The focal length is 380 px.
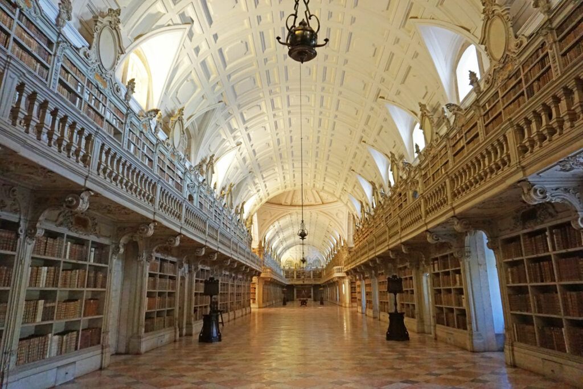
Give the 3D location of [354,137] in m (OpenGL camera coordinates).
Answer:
(3.29, 2.98, -19.98)

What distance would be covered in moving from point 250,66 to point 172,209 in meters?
7.76

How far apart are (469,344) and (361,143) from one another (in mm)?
12366

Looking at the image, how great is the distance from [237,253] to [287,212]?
19.2 metres

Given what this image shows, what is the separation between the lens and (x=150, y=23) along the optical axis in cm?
1011

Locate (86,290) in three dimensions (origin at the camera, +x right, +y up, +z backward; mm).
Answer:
(-4032, -1879, -7508)

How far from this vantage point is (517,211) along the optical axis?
7.43 meters

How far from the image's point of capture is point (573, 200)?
5.32m

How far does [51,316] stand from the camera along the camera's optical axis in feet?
21.2

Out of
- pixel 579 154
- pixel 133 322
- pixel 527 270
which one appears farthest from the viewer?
pixel 133 322

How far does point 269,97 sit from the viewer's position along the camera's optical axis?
1750cm

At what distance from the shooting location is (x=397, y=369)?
7141 mm

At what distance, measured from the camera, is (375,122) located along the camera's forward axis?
17328 millimetres

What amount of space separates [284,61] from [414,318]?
11071 mm

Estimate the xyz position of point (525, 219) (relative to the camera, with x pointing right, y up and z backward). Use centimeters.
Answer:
(448, -48, -731)

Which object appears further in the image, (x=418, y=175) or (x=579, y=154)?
(x=418, y=175)

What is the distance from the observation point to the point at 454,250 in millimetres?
9922

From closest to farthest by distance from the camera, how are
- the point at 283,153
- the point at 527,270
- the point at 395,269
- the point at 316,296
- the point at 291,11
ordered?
1. the point at 527,270
2. the point at 291,11
3. the point at 395,269
4. the point at 283,153
5. the point at 316,296

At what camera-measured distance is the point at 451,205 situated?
25.6 feet

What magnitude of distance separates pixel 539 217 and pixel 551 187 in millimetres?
1792

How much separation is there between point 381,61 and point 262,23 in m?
4.35

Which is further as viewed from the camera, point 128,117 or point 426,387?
point 128,117

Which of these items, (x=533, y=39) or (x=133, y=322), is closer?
(x=533, y=39)
